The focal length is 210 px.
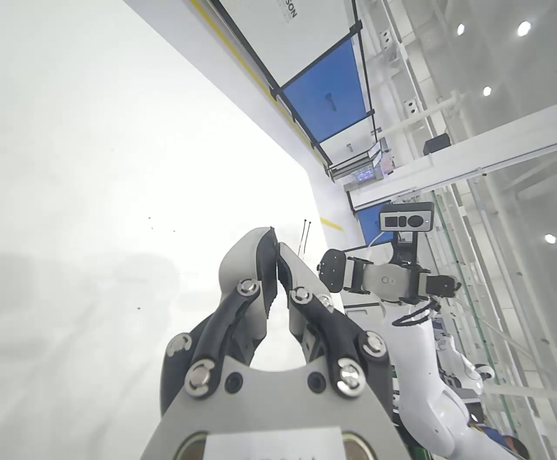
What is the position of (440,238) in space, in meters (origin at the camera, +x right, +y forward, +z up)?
(3.560, 4.221, 0.124)

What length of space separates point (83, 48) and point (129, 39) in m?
0.080

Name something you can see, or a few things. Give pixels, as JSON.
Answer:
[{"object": "tie", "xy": [309, 228]}]

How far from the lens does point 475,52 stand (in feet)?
9.937

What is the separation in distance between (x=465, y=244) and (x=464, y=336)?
189.3 cm

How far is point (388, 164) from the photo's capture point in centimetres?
391.8

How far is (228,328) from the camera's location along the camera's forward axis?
0.075 metres

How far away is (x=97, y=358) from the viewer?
0.148 meters

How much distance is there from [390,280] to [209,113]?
40.5 centimetres

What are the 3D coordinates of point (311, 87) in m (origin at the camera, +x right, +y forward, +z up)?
(0.404, 2.265, 1.816)

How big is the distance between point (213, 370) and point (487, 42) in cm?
532.9

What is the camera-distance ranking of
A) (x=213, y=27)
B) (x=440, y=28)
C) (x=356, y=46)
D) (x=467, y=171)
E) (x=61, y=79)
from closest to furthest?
(x=61, y=79) → (x=213, y=27) → (x=356, y=46) → (x=467, y=171) → (x=440, y=28)

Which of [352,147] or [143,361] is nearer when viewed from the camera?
[143,361]

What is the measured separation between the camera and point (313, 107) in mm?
2511

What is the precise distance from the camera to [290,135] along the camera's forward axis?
98.04 inches

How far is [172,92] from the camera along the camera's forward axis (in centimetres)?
28.5

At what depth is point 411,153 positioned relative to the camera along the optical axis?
3918mm

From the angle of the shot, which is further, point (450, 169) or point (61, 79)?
point (450, 169)
